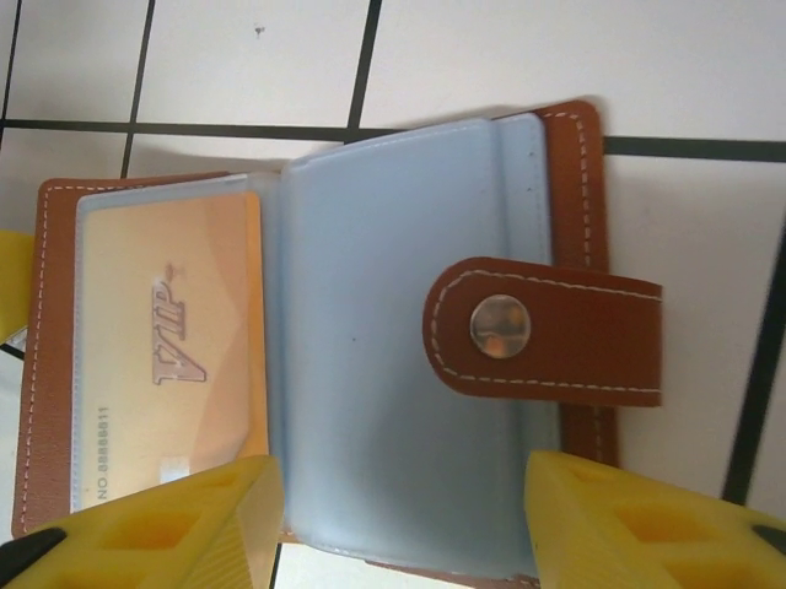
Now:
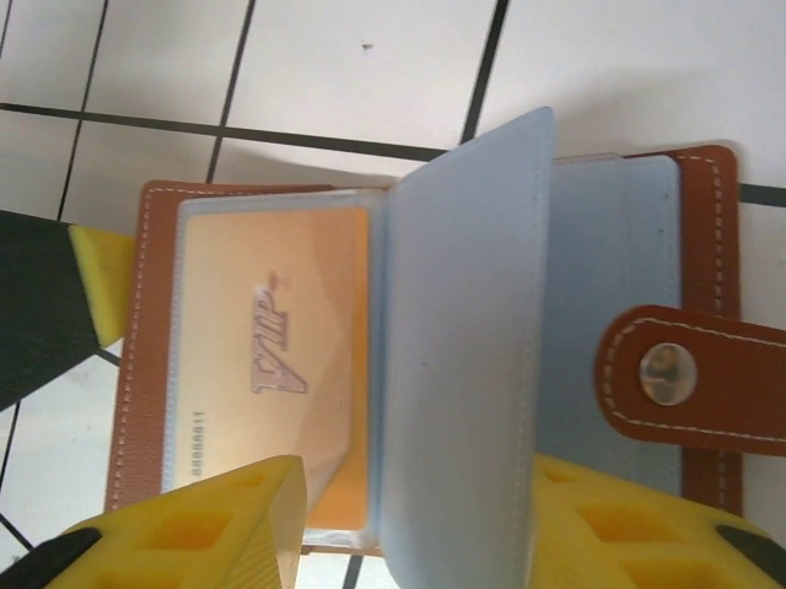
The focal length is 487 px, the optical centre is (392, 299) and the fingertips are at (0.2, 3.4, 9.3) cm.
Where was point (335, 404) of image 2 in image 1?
[235, 388]
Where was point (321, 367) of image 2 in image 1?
[219, 353]
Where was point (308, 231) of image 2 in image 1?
[203, 219]
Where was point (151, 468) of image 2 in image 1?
[59, 467]
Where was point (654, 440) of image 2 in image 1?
[493, 396]
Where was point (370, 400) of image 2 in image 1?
[268, 384]
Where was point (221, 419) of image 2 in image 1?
[125, 413]
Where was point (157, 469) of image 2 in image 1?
[65, 468]
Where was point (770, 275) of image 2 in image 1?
[635, 227]
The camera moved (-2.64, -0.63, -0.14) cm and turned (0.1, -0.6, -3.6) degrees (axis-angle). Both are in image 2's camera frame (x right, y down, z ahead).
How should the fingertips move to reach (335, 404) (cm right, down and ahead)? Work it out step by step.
Match in image 1: (235, 388)
Lens distortion: small
With the camera's turn undone = (235, 388) rotated by (-0.1, 0.6, 3.6) degrees = (235, 379)
Disparity in x = 235 - 335 = -100 px
Pixels from centre = 235 - 392 = -157 px
Depth = (focal length × move right - pixels from centre × move ahead) / disparity = (487 × (-2.64) - (-157) × (-0.14)) / (-100) = (-1285.68 - 21.98) / (-100) = -1307.66 / (-100) = 13.1 cm
Right of the camera = (x - centre x) × depth / focal length = (335 - 392) × 13.1 / 487 = -1.5 cm
Down from the camera = (y - centre y) × depth / focal length = (404 - 299) × 13.1 / 487 = 2.8 cm
Offset = (right, down, depth) - fingertips = (-1.5, 2.8, 13.1) - (0.2, 3.4, 9.3) = (-1.7, -0.6, 3.8) cm
Between the fingers? no
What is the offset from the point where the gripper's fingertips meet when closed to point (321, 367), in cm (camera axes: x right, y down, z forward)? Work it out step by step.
Match in image 1: (219, 353)
Lens distortion: small
With the camera's turn undone = (219, 353) rotated by (-0.1, 0.6, 3.6) degrees = (222, 343)
Disparity in x = 222 - 321 = -99 px
Pixels from centre = 222 - 392 = -170 px
Depth = (focal length × move right - pixels from centre × move ahead) / disparity = (487 × (-2.64) - (-170) × (-0.14)) / (-99) = (-1285.68 - 23.8) / (-99) = -1309.48 / (-99) = 13.2 cm
Right of the camera = (x - centre x) × depth / focal length = (321 - 392) × 13.2 / 487 = -1.9 cm
Down from the camera = (y - centre y) × depth / focal length = (367 - 299) × 13.2 / 487 = 1.8 cm
Offset = (right, down, depth) - fingertips = (-1.9, 1.8, 13.2) - (0.2, 3.4, 9.3) = (-2.1, -1.6, 3.9) cm
Between the fingers? no
